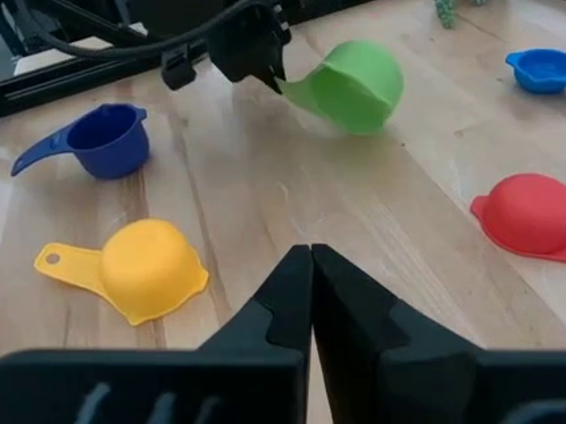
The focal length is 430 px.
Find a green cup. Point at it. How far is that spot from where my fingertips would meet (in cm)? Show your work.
Where the fingertips would meet: at (307, 261), depth ≈ 10.9 cm
Green cup: at (350, 90), depth ≈ 34.8 cm
Ahead = object depth - fingertip depth = 34.8 - 10.9 = 23.9 cm
Right of the fingertips ≈ 5.8 cm
Down from the fingertips ≈ -9.7 cm
Total distance = √(ahead² + right² + down²) = √(23.9² + 5.8² + (-9.7)²) = 26.4 cm
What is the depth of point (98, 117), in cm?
43.7
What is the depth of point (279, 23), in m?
0.381
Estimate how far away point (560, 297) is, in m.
0.260
